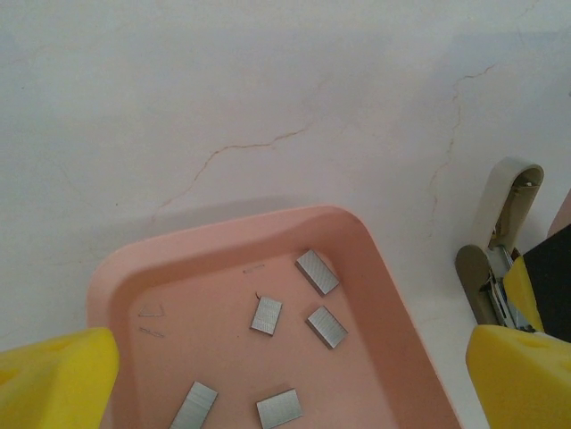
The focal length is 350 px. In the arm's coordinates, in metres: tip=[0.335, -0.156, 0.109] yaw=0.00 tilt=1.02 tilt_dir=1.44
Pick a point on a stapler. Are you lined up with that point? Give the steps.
Stapler: at (504, 223)
Where the gripper would land if lowered straight down: (253, 383)
Error right in the picture ≈ 0.135 m
Error up in the picture ≈ 0.080 m
Picture right, in the arm's axes = (cos(yaw), sin(yaw)) = (cos(0.00), sin(0.00)) = (1.000, 0.000)
Picture up, in the arm's axes = (-sin(yaw), cos(yaw)) = (0.000, 1.000)
Move = error right * picture right + error up * picture up = 0.135 * (1.000, 0.000) + 0.080 * (0.000, 1.000) = (0.135, 0.080) m
Target = tip + move = (0.335, -0.156) + (0.135, 0.080) = (0.470, -0.076) m
Length of the move = sqrt(0.135^2 + 0.080^2) = 0.157 m
Lined up (within 0.02 m)? 0.157 >= 0.02, so no
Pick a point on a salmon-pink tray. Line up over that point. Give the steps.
Salmon-pink tray: at (384, 268)
Where the gripper would land if lowered straight down: (253, 383)
Error right in the picture ≈ 0.055 m
Error up in the picture ≈ 0.046 m
Picture right, in the arm's axes = (cos(yaw), sin(yaw)) = (cos(0.00), sin(0.00)) = (1.000, 0.000)
Picture up, in the arm's axes = (-sin(yaw), cos(yaw)) = (0.000, 1.000)
Move = error right * picture right + error up * picture up = 0.055 * (1.000, 0.000) + 0.046 * (0.000, 1.000) = (0.055, 0.046) m
Target = tip + move = (0.335, -0.156) + (0.055, 0.046) = (0.390, -0.110) m
Length of the move = sqrt(0.055^2 + 0.046^2) = 0.072 m
Lined up before the move (within 0.02 m)? 0.072 >= 0.02, so no
